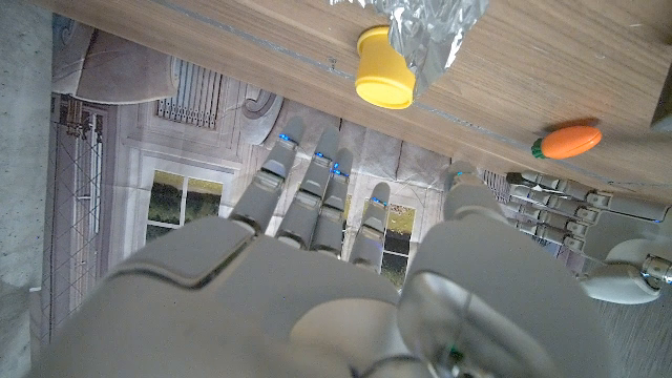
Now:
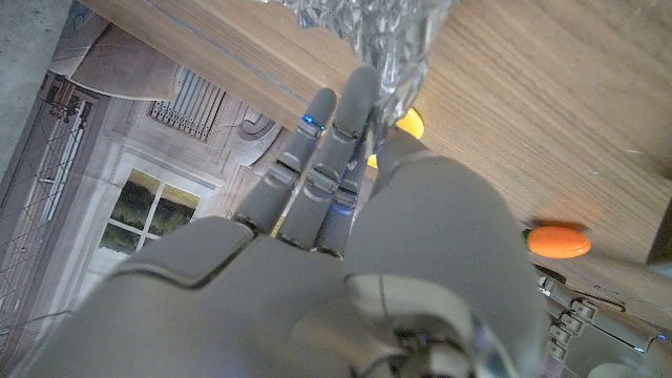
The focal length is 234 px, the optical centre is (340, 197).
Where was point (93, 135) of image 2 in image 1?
[112, 146]
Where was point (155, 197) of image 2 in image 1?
[183, 192]
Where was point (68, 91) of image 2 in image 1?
[77, 109]
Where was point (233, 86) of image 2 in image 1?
[230, 65]
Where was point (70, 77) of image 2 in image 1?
[75, 94]
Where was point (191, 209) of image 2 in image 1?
[217, 196]
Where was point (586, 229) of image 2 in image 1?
[596, 121]
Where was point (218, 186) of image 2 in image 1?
[237, 169]
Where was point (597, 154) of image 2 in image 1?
[603, 38]
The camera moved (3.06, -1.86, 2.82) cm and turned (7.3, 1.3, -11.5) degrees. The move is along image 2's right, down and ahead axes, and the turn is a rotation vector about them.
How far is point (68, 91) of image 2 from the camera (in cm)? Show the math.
Same point in image 1: (77, 109)
Lens distortion: small, but non-square pixels can throw off triangulation
Estimated depth: about 49.8 cm
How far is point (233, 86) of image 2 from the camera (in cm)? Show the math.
Same point in image 1: (230, 65)
Lens distortion: small, but non-square pixels can throw off triangulation
Estimated depth: about 46.8 cm
